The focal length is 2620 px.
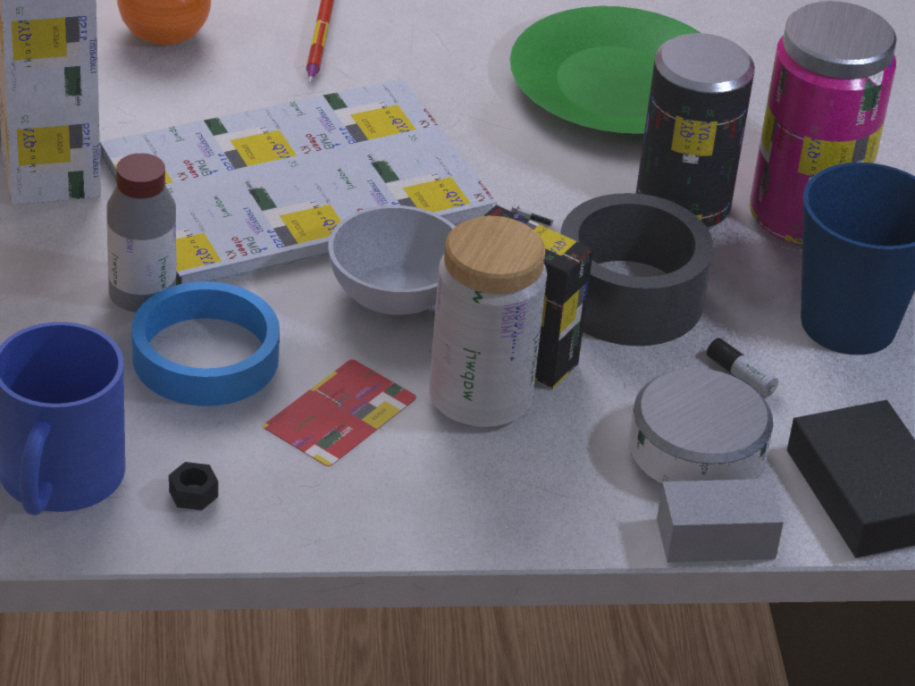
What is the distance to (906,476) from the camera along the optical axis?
1.559m

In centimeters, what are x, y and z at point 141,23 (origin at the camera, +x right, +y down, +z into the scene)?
(-22.5, -22.8, 186.6)

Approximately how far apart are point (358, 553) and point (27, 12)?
0.415 metres

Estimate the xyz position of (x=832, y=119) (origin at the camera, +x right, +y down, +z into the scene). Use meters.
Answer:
(0.243, -0.145, 1.694)

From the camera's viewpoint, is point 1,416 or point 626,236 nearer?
point 1,416

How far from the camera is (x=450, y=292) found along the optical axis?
1.547 metres

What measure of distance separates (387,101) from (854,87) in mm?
346

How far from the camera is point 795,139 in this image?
1713 millimetres

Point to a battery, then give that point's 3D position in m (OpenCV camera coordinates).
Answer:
(742, 367), at (0.180, 0.015, 1.650)

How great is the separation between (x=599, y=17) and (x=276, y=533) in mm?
584

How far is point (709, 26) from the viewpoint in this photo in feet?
6.455

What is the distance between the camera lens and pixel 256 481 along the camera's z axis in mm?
1559

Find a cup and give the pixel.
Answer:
[852,274]

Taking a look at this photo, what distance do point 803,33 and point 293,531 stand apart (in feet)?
1.554

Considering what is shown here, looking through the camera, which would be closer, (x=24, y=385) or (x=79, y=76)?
(x=24, y=385)

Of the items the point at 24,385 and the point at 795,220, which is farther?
the point at 795,220

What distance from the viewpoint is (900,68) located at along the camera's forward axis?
1.942 m

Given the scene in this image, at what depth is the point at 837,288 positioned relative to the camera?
1.648m

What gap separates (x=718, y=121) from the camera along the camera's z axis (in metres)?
1.711
